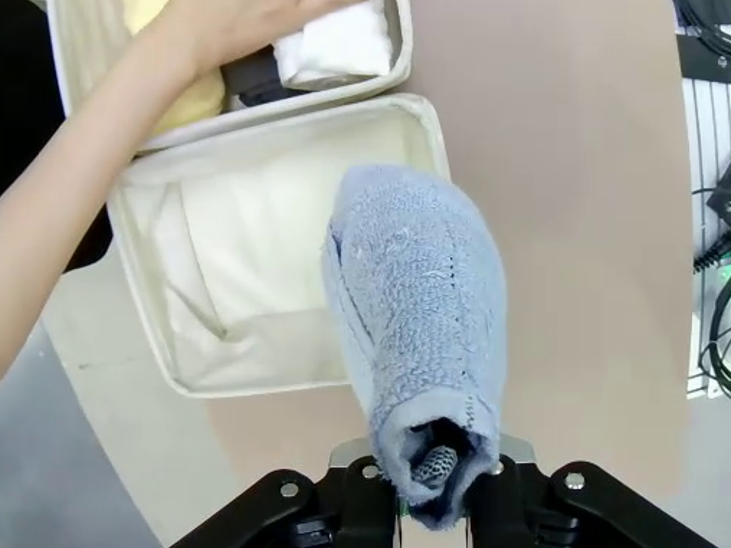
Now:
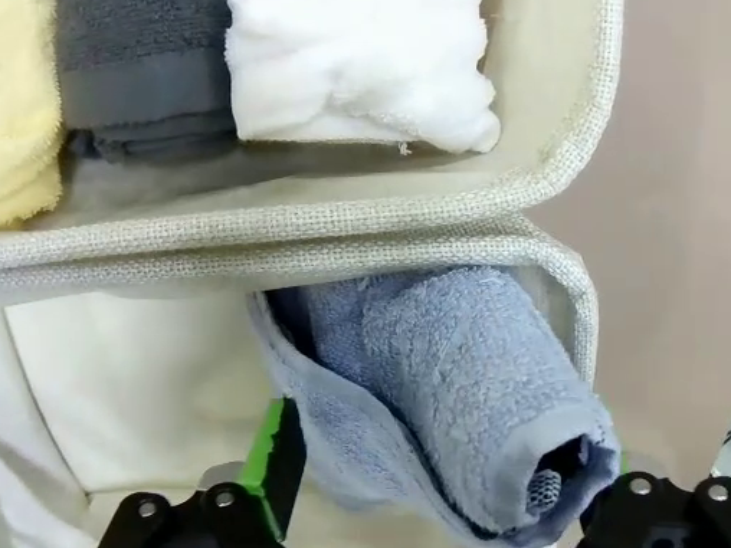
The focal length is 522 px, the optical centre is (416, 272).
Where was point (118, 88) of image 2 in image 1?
[250, 74]
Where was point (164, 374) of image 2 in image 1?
[276, 235]
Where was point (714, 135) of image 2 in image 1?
[588, 60]
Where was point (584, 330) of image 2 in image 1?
[431, 128]
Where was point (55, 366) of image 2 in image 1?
[213, 238]
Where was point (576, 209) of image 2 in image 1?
[498, 117]
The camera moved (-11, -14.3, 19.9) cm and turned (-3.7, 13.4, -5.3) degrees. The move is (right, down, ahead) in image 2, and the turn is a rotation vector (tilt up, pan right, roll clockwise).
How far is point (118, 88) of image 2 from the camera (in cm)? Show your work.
Match in image 1: (250, 74)
Lens distortion: too large to triangulate
Depth ≈ 14.2 cm
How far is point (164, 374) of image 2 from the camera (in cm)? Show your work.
Match in image 1: (276, 235)
Lens distortion: too large to triangulate
Depth ≈ 26.1 cm
